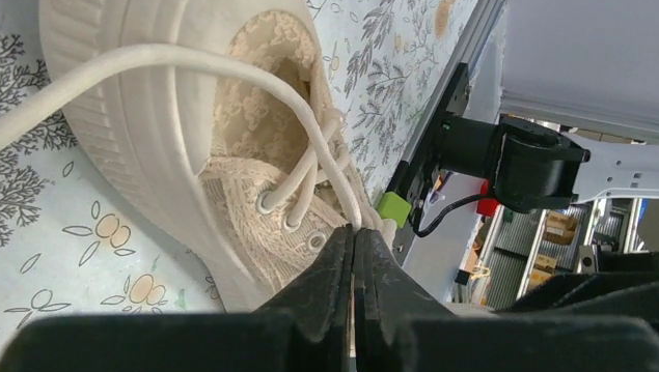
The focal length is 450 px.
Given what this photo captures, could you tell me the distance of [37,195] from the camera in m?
0.15

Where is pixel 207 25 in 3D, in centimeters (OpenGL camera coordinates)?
(-3.3, 4.4, -12.5)

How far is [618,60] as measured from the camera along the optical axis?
0.67 meters

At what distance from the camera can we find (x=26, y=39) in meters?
0.14

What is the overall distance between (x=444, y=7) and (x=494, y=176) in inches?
7.16

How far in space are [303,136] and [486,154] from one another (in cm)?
33.3

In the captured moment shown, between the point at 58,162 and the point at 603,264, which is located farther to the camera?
the point at 603,264

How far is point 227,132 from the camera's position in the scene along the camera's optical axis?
150mm

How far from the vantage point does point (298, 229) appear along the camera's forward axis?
7.08 inches

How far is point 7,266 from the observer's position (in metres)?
0.15

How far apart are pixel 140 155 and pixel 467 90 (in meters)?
0.49

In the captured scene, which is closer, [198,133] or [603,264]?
[198,133]

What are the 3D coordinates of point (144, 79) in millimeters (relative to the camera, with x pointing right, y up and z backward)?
(-50, 29, -125)

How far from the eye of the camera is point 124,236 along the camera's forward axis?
0.18 meters

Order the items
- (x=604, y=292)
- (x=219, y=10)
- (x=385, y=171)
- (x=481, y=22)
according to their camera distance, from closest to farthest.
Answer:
(x=219, y=10)
(x=604, y=292)
(x=385, y=171)
(x=481, y=22)

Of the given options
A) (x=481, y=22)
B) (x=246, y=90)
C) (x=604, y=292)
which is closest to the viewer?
(x=246, y=90)

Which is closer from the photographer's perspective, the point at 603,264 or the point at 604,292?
the point at 604,292

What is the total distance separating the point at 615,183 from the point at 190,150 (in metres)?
0.43

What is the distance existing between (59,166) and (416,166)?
1.162 feet

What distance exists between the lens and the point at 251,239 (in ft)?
0.56

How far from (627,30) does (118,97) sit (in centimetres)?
74.0

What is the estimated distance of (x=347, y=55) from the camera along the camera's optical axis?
0.974 feet

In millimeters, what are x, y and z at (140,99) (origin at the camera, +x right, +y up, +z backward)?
(-52, 24, -128)
